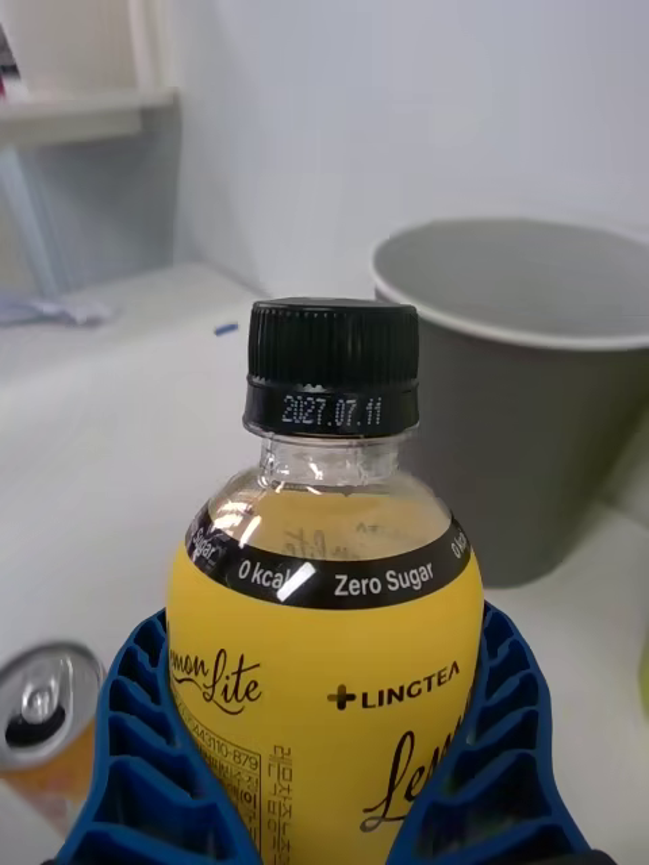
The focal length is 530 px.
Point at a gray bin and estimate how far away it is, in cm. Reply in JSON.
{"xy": [540, 391], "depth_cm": 28.3}
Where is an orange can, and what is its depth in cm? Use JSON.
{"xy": [49, 731], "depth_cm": 31.8}
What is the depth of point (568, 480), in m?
0.333
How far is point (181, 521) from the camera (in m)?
0.492
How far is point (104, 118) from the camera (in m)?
0.797
